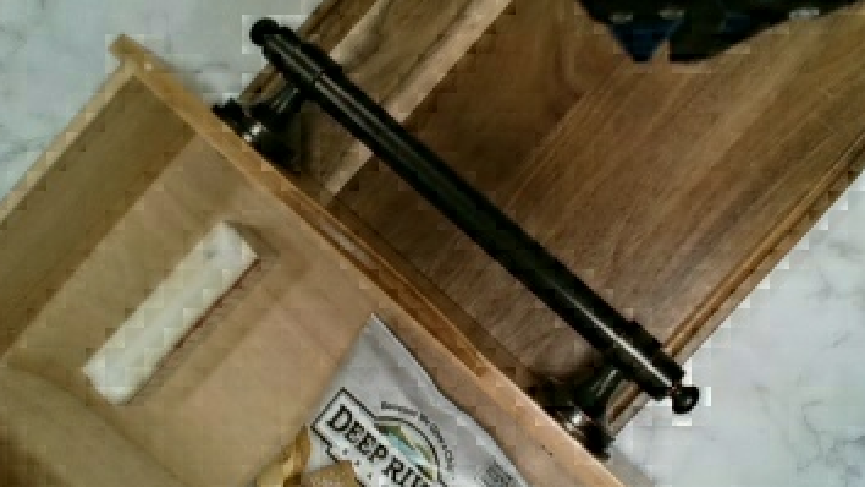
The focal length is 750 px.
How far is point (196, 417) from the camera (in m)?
0.451
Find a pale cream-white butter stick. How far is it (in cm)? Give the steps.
Pixel: (118, 370)
Edges: (99, 391), (244, 235)
Size in the image = √((244 - 99)² + (391 - 235)²) = 213 px
Real size ≈ 11.9 cm
Distance = focal length × real size / size in the image = 750 × 11.9 / 213 = 41.9 cm
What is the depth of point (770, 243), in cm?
43.4
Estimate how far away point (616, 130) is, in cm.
44.8
